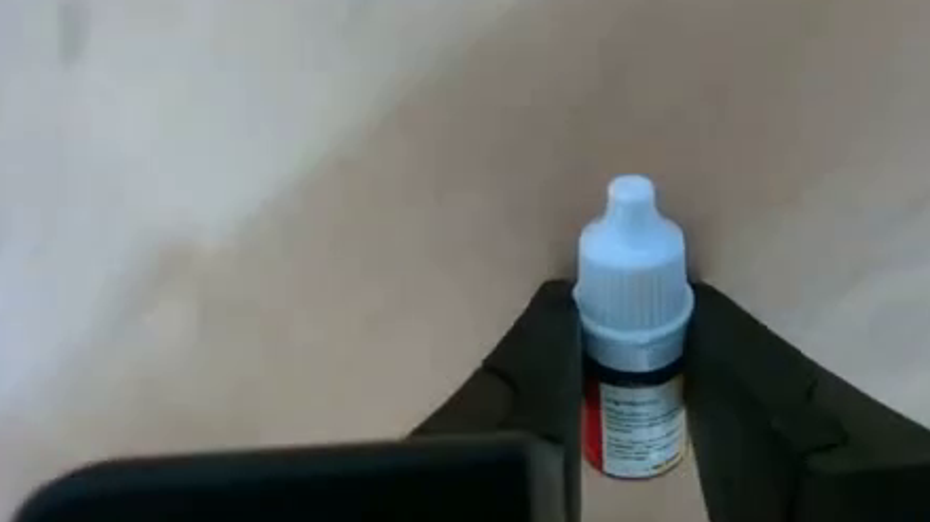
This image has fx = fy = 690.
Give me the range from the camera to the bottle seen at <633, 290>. Roughly 89 millimetres from the viewpoint.
